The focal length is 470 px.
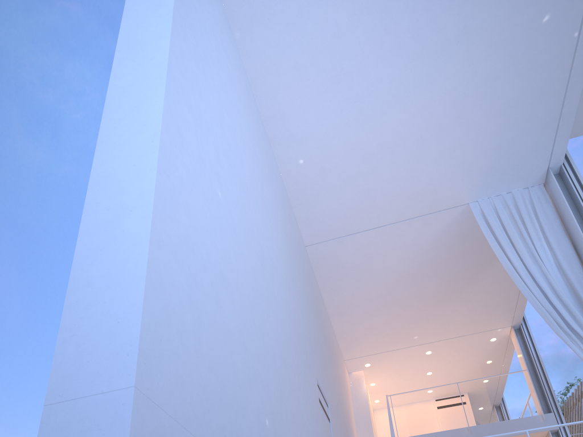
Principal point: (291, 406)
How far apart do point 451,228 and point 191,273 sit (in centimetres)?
299

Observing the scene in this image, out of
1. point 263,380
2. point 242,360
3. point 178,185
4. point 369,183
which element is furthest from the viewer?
point 369,183

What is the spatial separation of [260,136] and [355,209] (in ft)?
3.33

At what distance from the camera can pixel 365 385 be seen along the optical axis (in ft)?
17.2

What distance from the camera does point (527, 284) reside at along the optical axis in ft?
9.71

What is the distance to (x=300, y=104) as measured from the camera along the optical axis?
270 centimetres

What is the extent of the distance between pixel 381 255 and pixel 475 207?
30.0 inches

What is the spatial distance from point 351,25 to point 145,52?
151 centimetres

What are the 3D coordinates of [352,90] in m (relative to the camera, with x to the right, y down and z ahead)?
(0.35, -1.79, 2.65)

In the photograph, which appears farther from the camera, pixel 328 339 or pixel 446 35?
pixel 328 339

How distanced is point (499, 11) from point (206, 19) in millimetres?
1543

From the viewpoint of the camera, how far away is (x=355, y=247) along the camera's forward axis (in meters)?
3.70

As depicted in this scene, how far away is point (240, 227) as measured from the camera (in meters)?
1.79

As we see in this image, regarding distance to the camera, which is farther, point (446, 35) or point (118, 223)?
point (446, 35)

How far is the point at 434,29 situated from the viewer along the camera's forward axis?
242cm

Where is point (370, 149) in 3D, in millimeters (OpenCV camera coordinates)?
(504, -1635, 2975)

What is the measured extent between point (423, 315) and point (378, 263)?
0.91m

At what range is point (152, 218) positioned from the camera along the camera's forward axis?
1036mm

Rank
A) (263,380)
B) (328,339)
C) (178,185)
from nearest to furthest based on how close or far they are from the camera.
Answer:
(178,185), (263,380), (328,339)

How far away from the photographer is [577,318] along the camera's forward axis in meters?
2.76

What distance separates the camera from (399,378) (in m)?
5.57

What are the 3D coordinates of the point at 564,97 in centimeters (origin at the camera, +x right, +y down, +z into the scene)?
(162, -184, 278)

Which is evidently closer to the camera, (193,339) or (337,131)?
(193,339)
